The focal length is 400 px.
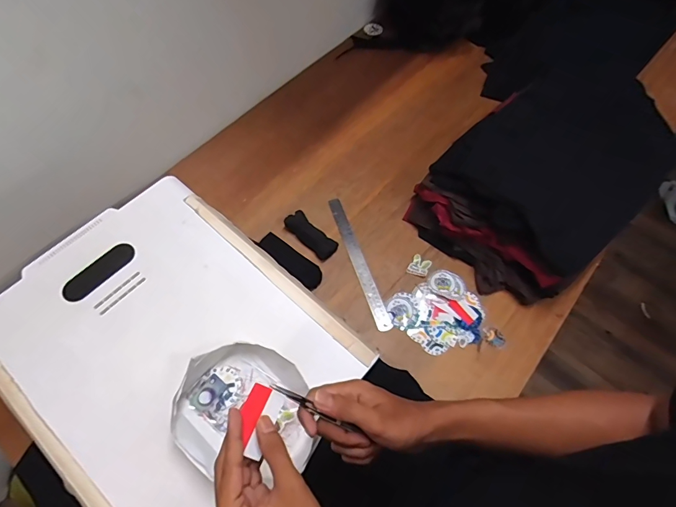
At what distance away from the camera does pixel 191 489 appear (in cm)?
52.3

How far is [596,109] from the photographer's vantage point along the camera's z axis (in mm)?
1006

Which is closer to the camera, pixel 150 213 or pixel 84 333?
pixel 84 333

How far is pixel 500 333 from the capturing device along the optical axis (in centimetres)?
79.4

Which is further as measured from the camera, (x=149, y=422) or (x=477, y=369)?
(x=477, y=369)

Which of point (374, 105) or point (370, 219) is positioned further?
point (374, 105)

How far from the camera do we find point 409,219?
2.961ft

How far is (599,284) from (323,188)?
1.387 meters

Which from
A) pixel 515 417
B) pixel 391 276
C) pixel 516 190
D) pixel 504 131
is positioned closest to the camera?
pixel 515 417

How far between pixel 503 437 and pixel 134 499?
457 mm

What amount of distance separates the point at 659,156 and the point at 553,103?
14.12 inches

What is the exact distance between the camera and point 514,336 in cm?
79.2

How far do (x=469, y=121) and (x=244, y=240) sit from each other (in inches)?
28.90

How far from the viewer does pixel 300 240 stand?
0.877 m

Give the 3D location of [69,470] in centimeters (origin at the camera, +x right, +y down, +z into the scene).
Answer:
(-34.9, 28.3, 52.6)

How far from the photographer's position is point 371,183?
954 mm

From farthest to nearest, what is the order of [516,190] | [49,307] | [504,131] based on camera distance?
[516,190]
[504,131]
[49,307]

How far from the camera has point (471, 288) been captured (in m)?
0.836

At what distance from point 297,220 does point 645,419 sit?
66.0 cm

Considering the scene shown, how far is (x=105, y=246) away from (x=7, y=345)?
193 mm

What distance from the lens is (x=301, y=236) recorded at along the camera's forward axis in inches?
34.42

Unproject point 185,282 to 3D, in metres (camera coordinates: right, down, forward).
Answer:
(-0.243, 0.046, 0.645)

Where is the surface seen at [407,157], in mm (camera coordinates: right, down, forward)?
(174, -240, 1004)
